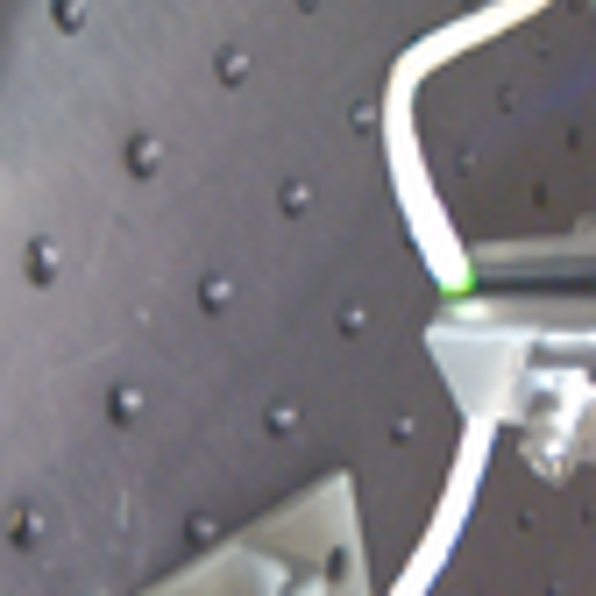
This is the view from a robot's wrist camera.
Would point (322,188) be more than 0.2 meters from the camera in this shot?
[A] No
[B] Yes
[A] No
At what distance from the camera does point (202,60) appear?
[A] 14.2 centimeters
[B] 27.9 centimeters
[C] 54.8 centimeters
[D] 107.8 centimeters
[A] 14.2 centimeters
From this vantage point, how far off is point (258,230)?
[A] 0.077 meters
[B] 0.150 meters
[B] 0.150 meters
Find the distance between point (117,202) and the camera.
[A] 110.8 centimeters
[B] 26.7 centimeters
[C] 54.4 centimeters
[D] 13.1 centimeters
[D] 13.1 centimeters
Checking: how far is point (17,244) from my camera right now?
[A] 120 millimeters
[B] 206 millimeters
[A] 120 millimeters
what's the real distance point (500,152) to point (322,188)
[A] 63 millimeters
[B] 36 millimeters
[A] 63 millimeters
